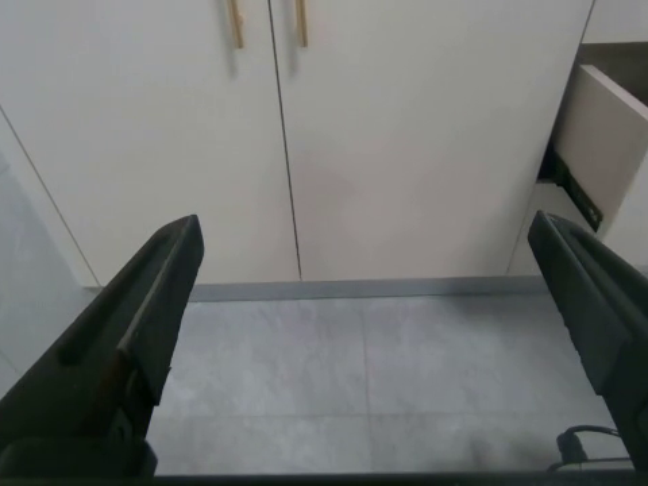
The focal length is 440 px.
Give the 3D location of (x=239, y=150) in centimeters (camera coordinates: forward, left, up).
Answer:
(68.4, 13.1, 14.4)

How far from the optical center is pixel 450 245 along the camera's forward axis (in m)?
0.824

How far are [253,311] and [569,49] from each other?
755 mm

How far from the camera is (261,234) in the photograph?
2.630 ft

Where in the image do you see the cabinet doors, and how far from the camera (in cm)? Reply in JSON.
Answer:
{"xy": [419, 122], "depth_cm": 65.2}

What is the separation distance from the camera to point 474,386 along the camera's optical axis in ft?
2.710

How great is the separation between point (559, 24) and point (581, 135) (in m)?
0.159

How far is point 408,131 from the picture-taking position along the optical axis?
664 millimetres

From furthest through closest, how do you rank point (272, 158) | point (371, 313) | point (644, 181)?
point (371, 313), point (272, 158), point (644, 181)

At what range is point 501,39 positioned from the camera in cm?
57.3

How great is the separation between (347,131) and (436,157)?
0.495 feet

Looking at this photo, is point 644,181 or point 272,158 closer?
point 644,181

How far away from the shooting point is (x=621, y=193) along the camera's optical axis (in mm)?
535

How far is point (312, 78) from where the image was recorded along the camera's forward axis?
0.607m

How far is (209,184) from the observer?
0.726 m

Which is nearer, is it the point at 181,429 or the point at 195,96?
the point at 195,96

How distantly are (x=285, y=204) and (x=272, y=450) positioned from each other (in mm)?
429

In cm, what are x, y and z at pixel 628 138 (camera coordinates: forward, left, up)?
(51.9, -37.5, 12.9)
